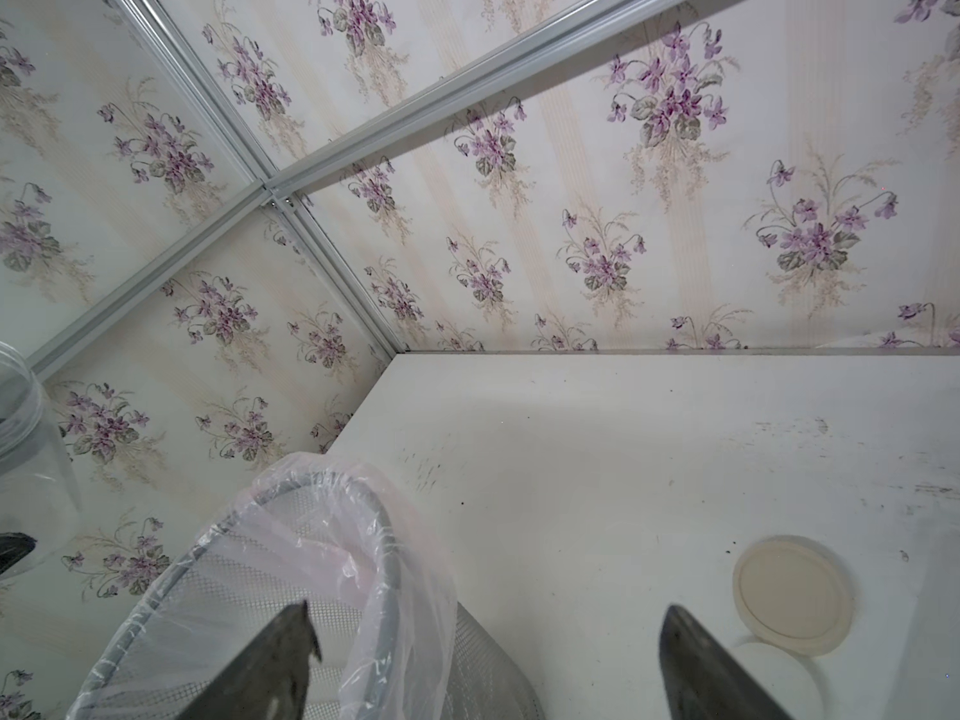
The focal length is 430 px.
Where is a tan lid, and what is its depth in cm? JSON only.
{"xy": [792, 587], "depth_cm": 36.2}
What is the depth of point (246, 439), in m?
0.769
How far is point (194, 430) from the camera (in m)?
0.706
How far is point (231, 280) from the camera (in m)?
0.733
